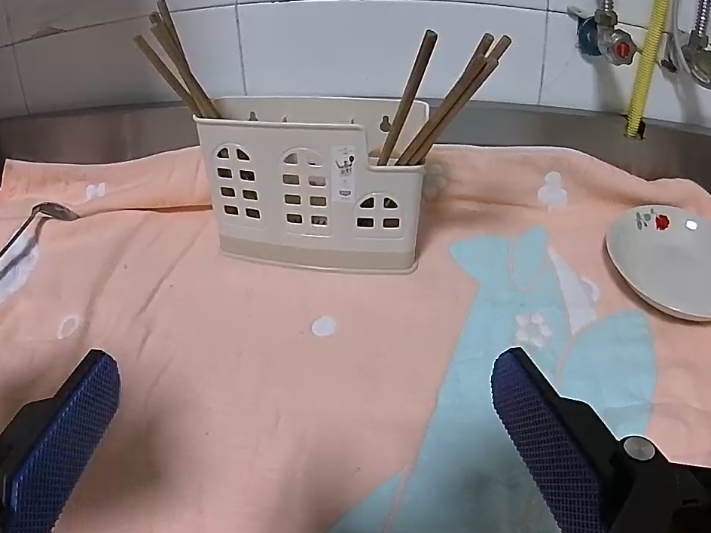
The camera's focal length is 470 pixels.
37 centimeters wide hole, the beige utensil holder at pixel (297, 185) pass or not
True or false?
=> True.
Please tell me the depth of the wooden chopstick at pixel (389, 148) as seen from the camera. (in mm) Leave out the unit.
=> 342
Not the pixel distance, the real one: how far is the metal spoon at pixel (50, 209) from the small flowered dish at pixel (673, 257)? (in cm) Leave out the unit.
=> 69.3
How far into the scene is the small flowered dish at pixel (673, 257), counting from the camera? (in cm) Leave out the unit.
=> 37.1
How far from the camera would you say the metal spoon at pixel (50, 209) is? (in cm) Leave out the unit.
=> 48.2
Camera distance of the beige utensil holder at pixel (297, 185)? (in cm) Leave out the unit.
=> 38.2
